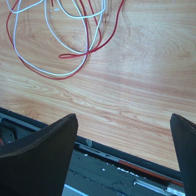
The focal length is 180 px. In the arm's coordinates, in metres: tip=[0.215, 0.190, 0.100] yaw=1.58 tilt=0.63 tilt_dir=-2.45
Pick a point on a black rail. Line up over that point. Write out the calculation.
Black rail: at (112, 153)
Going straight down, the gripper lands at: (153, 85)
Offset right in the picture ≈ -0.079 m
Offset up in the picture ≈ -0.154 m
Picture right, in the arm's axes = (cos(yaw), sin(yaw)) = (cos(1.58), sin(1.58)) = (-0.009, 1.000)
Picture up, in the arm's axes = (-sin(yaw), cos(yaw)) = (-1.000, -0.009)
Move = offset right × picture right + offset up × picture up = -0.079 × (-0.009, 1.000) + (-0.154) × (-1.000, -0.009) = (0.155, -0.078) m
Goal = tip + move = (0.215, 0.190) + (0.155, -0.078) = (0.370, 0.112) m
Length of the move = √(0.155² + (-0.078)²) = 0.174 m
Lined up to begin with (within 0.02 m)? 0.174 ≥ 0.02, so no
